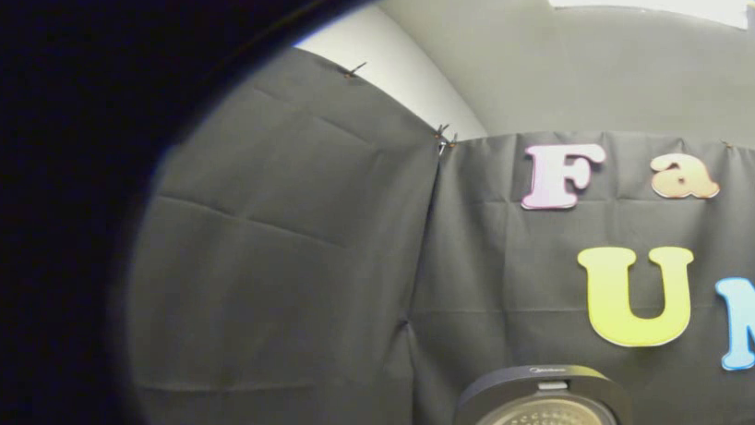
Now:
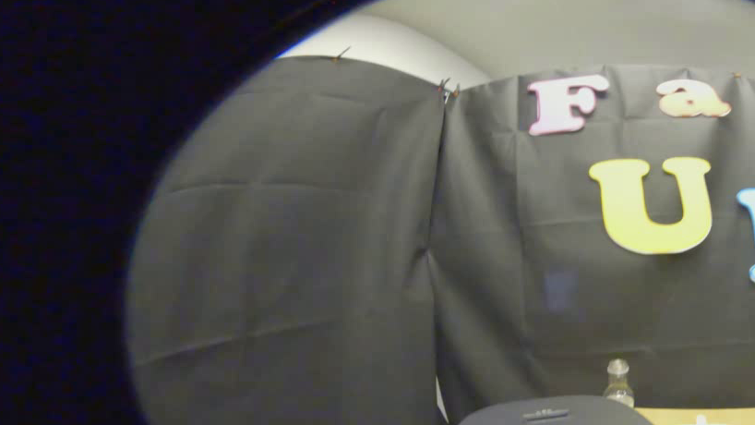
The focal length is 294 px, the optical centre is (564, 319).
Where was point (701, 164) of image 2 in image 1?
[685, 254]
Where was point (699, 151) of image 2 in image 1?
[685, 237]
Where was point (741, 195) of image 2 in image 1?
[719, 285]
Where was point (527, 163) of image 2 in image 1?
[516, 239]
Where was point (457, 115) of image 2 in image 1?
[450, 172]
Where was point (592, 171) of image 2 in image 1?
[580, 257]
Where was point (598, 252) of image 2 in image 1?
[581, 343]
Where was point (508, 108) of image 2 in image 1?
[503, 172]
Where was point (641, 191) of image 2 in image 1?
[627, 282]
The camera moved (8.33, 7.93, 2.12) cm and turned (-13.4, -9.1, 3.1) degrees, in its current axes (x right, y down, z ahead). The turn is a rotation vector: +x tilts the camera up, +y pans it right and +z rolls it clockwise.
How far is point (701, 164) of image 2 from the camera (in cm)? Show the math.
In image 1: (685, 254)
Lens distortion: too large to triangulate
Depth by eye ≈ 67.8 cm
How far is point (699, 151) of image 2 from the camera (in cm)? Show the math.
In image 1: (685, 237)
Lens distortion: too large to triangulate
Depth by eye ≈ 68.8 cm
